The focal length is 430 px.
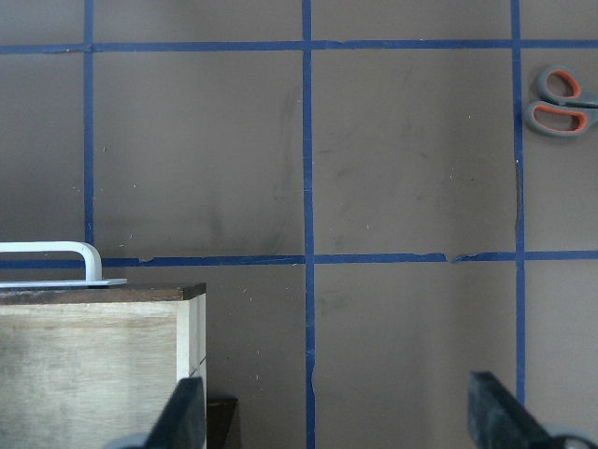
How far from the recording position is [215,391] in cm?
48.1

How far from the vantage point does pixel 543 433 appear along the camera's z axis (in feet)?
0.36

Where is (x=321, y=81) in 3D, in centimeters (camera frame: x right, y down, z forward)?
(2.4, -15.9, 47.9)

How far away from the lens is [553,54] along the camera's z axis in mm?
483

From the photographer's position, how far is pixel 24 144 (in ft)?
1.55

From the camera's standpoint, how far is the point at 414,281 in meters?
0.48

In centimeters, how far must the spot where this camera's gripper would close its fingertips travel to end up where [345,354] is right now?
33.6

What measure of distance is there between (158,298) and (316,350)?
0.24m

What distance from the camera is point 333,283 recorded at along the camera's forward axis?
0.48 meters

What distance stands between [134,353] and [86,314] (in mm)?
50

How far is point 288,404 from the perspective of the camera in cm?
48.3

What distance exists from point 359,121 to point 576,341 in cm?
34.9

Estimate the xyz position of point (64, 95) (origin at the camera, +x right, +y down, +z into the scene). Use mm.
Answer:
(-259, -143, 474)

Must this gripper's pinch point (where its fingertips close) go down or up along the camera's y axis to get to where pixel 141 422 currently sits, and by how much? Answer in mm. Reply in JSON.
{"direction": "down", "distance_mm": 103}

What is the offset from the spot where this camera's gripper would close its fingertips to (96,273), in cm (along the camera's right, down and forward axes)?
(-16.6, -2.2, 16.7)

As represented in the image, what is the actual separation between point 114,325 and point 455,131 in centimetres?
39.6

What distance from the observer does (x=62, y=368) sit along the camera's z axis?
1.166 ft

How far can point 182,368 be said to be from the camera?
310 mm

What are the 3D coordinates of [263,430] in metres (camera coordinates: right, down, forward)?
(-0.040, 0.228, 0.482)

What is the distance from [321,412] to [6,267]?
0.38 meters

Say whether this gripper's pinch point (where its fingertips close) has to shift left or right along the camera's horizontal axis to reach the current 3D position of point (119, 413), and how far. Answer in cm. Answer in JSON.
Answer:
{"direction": "left", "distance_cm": 16.1}

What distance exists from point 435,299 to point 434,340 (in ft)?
0.15
